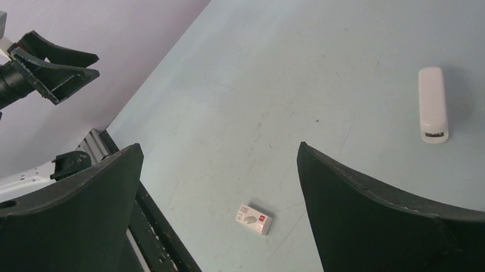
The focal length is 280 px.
1. Is the fingertip distance to the small white box near (x=252, y=218) shorter than 0.7 m? (Y/N)
Y.
